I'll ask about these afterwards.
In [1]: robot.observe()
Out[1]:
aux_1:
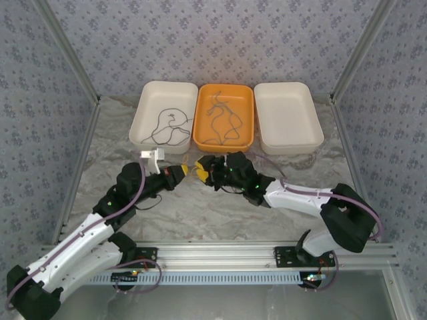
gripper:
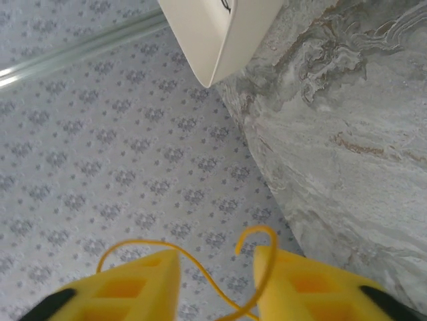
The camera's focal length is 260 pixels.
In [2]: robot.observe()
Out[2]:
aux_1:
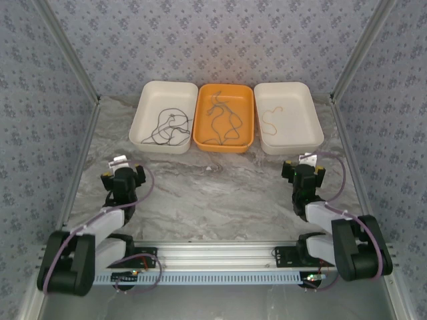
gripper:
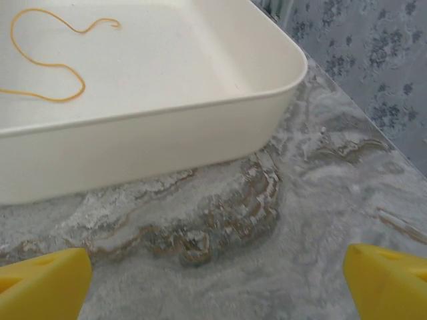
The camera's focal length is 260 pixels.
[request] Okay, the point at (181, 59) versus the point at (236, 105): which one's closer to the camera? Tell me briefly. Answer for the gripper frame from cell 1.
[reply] Closer: the point at (236, 105)
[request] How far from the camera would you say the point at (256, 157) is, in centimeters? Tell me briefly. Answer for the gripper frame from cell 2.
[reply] I'd estimate 22.5 centimetres.
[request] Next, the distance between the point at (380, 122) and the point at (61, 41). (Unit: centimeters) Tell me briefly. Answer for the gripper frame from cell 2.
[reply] Looks like 40.6 centimetres.
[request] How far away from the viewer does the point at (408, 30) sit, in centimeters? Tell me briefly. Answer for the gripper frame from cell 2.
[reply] 28.7 centimetres or so.
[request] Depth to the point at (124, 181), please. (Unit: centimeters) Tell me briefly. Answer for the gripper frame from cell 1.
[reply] Roughly 63.3 centimetres from the viewpoint.
